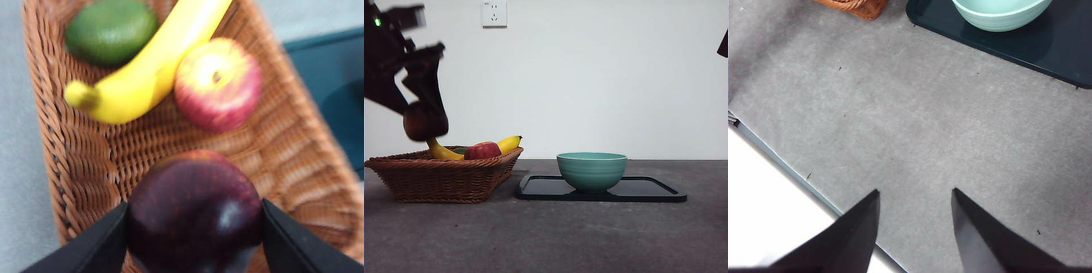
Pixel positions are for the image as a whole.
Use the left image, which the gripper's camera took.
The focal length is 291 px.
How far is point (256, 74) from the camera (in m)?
0.21
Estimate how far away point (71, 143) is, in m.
0.21
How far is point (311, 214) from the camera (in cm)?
22.4
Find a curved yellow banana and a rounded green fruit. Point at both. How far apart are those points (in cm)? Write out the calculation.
Curved yellow banana: at (155, 57), depth ≈ 23.7 cm
Rounded green fruit: at (111, 28), depth ≈ 24.0 cm
Gap across the image ≈ 4.5 cm
Depth gap = 24.0 − 23.7 = 0.3 cm
Distance = √(gap across the image² + depth gap²) = √(4.5² + 0.3²) = 4.5 cm
